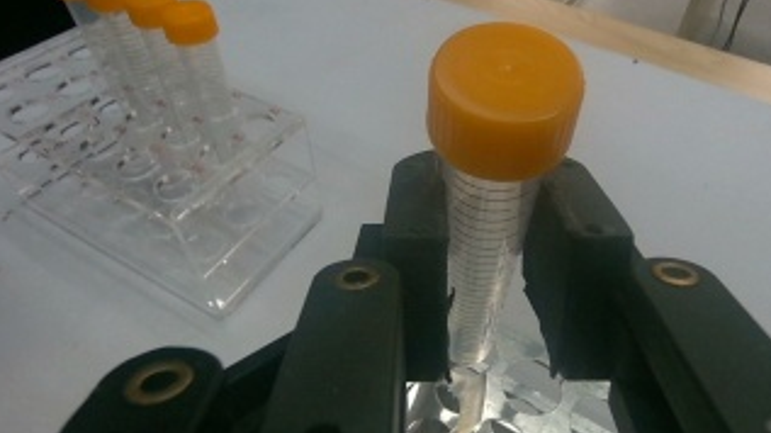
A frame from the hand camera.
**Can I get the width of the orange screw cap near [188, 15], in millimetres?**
About 20 mm, judging by the image.

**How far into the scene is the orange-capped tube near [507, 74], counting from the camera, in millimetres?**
Roughly 70 mm from the viewpoint.

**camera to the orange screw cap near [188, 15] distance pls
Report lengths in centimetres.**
I'd estimate 21.4 cm.

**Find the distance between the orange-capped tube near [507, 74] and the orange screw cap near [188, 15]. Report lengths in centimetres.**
About 19.2 cm, straight-line.

